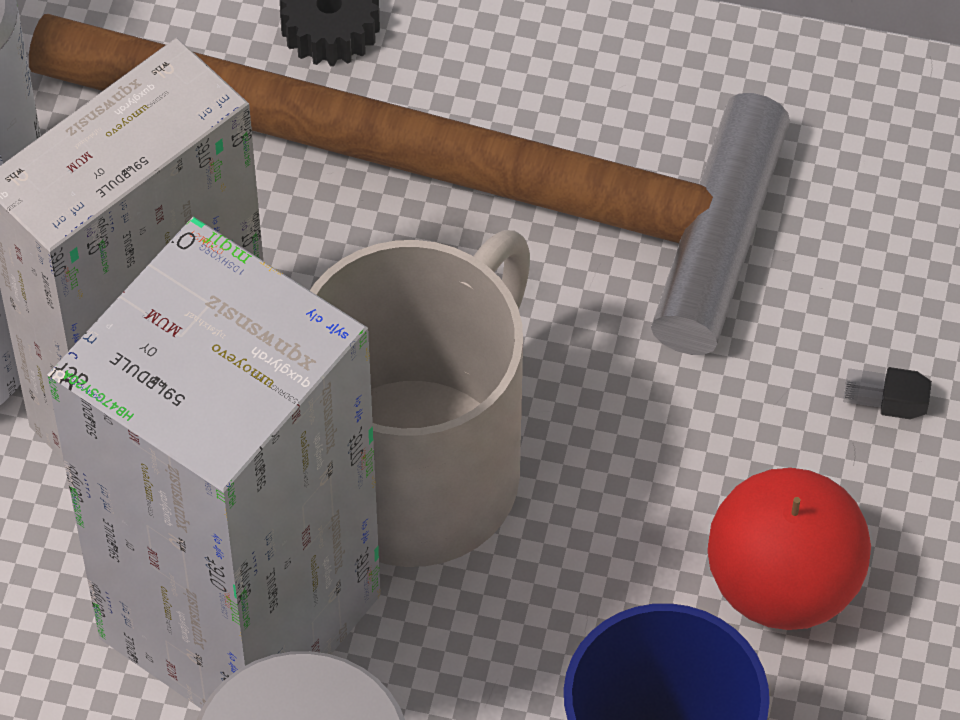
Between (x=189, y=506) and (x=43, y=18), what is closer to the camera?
(x=189, y=506)

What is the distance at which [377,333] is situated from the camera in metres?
1.387

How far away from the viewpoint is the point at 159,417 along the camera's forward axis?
3.908 ft

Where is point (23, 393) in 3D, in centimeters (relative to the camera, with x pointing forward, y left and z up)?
(139.2, 17.4, -1.3)

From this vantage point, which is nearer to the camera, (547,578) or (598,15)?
(547,578)

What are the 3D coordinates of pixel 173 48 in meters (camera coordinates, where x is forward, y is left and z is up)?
(1.295, 0.109, 0.111)

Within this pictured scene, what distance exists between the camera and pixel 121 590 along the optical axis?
131.2 cm

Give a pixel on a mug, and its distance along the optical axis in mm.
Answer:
[436, 378], 1419 mm

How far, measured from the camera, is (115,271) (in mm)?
1296

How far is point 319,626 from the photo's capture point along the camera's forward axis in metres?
1.336

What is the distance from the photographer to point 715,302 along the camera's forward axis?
1.419 m

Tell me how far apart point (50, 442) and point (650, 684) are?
257 millimetres

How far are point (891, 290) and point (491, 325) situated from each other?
0.603 feet

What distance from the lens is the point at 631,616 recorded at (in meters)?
1.285

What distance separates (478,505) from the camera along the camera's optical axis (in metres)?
1.361

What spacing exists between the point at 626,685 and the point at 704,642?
4.0 cm

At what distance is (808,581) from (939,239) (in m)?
0.194

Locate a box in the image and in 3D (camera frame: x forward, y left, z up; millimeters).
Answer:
(220,465), at (1182, 84, -34)

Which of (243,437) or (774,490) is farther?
(774,490)
